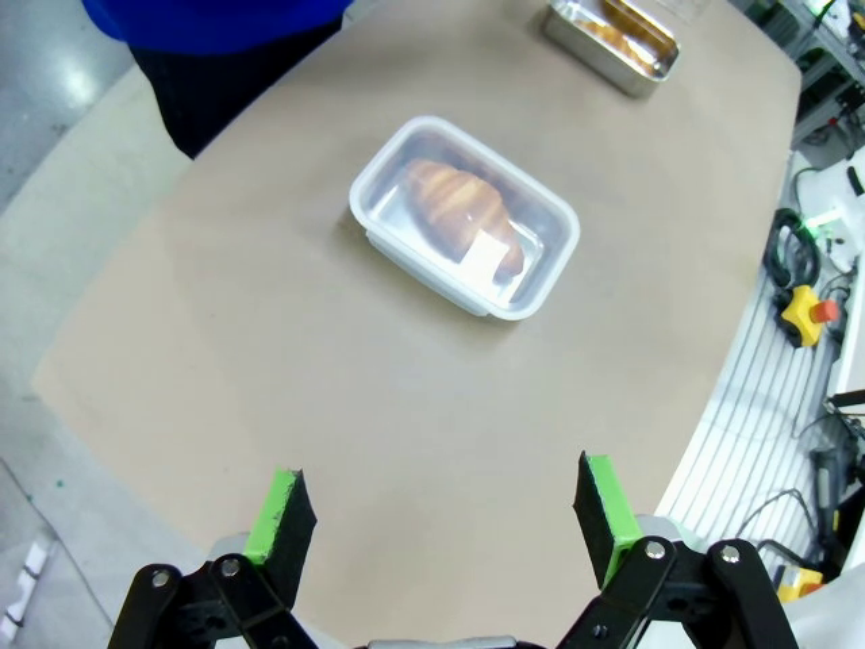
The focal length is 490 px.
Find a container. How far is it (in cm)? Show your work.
Position in the image: (464, 219)
Opposite edges: (373, 158), (554, 283)
Apparent span = sqrt((554 - 373)**2 + (283 - 158)**2) = 220 px
Real span ~ 19.7 cm
Depth = focal length * real span / apparent span = 490 * 19.7 / 220 = 43.9 cm
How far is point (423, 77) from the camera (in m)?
0.510
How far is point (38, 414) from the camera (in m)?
1.144
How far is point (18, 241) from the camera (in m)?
1.223
